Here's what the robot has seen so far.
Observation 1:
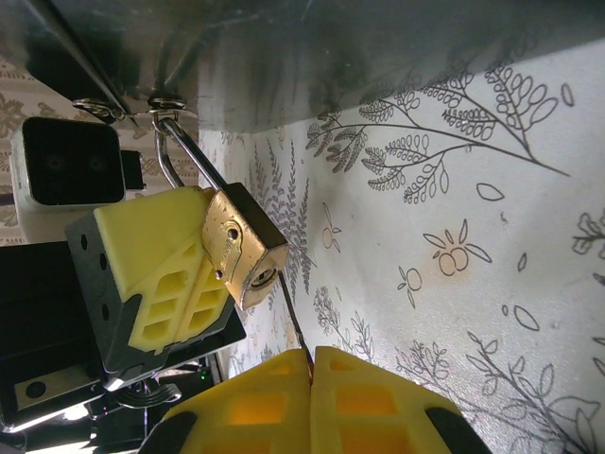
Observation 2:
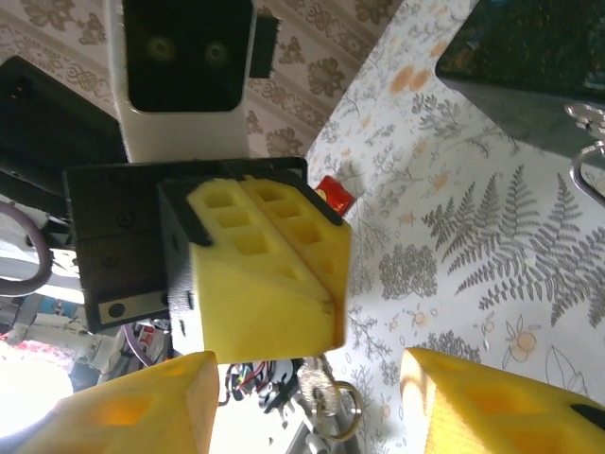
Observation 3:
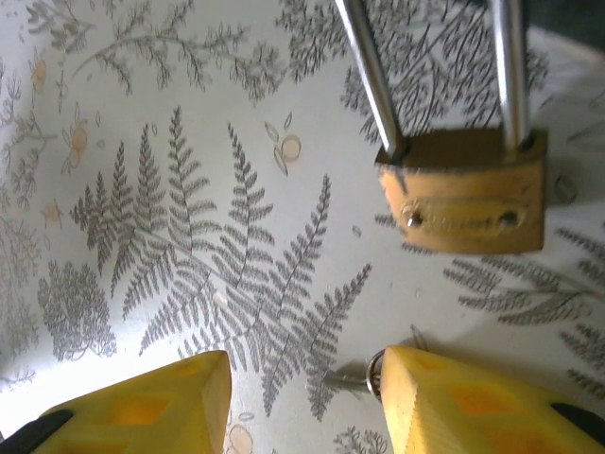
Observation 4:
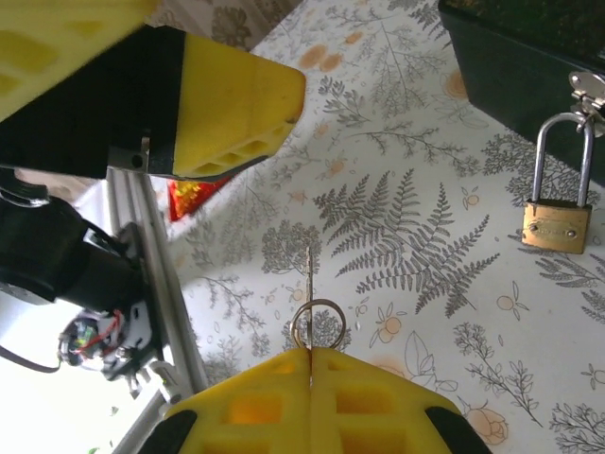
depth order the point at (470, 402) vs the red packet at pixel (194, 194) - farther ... the red packet at pixel (194, 194)
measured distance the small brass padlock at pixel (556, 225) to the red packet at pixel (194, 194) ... 34.6 centimeters
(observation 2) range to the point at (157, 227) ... 13.5 centimeters
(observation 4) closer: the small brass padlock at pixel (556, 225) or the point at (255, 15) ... the small brass padlock at pixel (556, 225)
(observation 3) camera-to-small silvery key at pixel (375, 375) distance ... 10.1 centimeters
